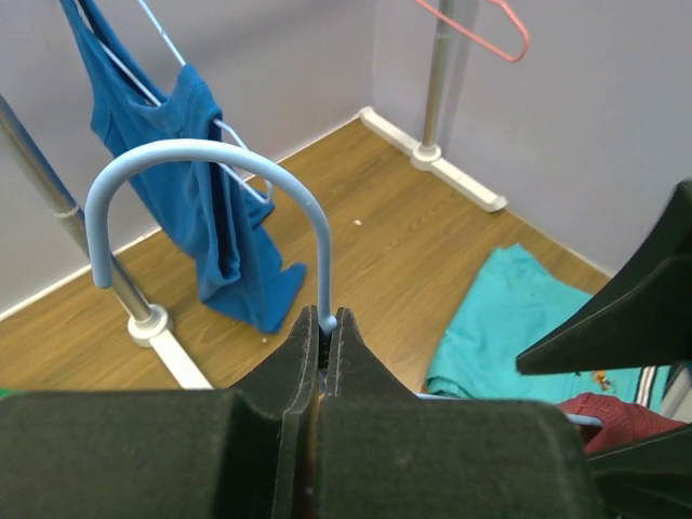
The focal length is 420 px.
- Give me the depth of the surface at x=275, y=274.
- 26.1 in, roughly.
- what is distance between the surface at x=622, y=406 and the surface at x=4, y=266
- 29.7 in or so.
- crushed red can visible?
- No
